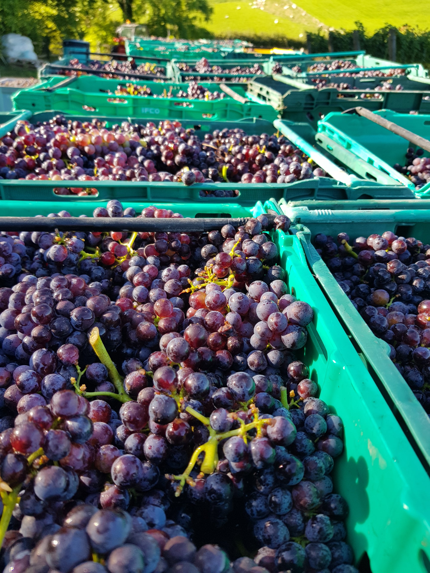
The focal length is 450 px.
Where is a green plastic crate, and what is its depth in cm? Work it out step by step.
Pixel: (135, 105)
Opposite edges: (15, 94), (274, 112)
Apparent span = sqrt((274 - 15)^2 + (112 - 94)^2) = 260 px
True span: about 51.9 cm
Distance from the camera = focal length * true span / apparent span = 450 * 51.9 / 260 = 89.8 cm
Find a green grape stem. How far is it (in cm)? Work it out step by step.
Pixel: (212, 446)
Opposite edges: (172, 480), (257, 412)
Apparent span = sqrt((257 - 172)^2 + (480 - 412)^2) = 109 px
True span: about 7.6 cm
Distance from the camera = focal length * true span / apparent span = 450 * 7.6 / 109 = 31.4 cm
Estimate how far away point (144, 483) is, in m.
0.315
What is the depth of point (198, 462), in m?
0.318
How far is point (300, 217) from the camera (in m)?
0.472
